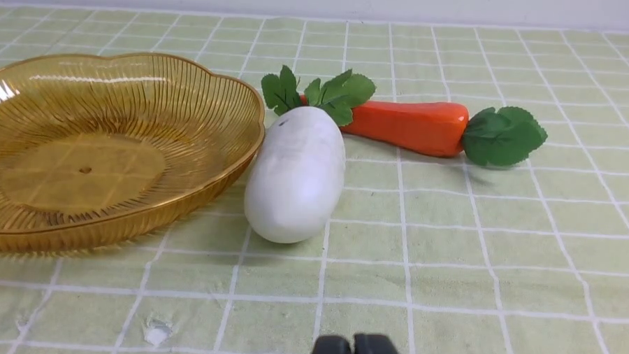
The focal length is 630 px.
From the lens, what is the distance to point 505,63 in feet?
2.080

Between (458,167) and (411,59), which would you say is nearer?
(458,167)

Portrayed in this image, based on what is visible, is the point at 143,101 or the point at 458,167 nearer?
the point at 458,167

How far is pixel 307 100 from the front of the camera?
45.4 centimetres

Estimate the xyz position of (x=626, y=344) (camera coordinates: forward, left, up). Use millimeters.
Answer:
(308, -155, -83)

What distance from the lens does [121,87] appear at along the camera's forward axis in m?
0.508

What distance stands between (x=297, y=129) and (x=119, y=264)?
13.0cm

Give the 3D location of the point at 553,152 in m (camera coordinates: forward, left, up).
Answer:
(0.480, -0.181, 0.019)

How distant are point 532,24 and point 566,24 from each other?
3.8 centimetres

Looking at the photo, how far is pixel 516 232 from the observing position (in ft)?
1.283

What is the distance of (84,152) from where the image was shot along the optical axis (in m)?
0.469

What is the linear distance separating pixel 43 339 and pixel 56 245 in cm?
5.3

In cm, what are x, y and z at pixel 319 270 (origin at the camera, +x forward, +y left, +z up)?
(35.4, -0.3, -5.3)

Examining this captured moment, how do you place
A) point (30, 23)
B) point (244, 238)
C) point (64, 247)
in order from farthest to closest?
1. point (30, 23)
2. point (244, 238)
3. point (64, 247)

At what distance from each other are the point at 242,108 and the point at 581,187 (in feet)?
0.811

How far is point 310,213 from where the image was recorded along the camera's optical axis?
35.2 centimetres

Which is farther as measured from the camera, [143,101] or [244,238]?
[143,101]

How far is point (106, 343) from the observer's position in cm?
30.8

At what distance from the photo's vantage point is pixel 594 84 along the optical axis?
59.5cm

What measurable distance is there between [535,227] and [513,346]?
0.368 feet

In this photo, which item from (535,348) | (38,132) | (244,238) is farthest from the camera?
(38,132)

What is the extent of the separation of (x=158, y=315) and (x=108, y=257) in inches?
2.32

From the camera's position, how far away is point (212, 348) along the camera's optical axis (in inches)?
12.01
